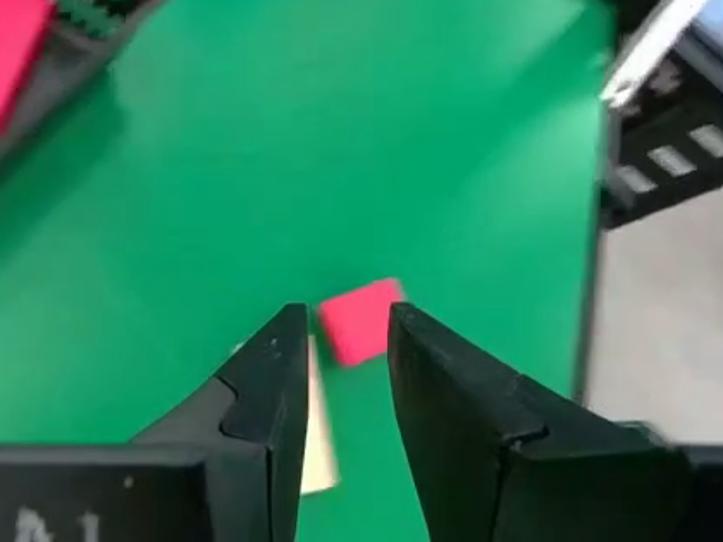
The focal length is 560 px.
the pink cube at <353, 315> horizontal side vs hand:
right
end effector approach offset of the pink cube at <353, 315>:
0.115 m
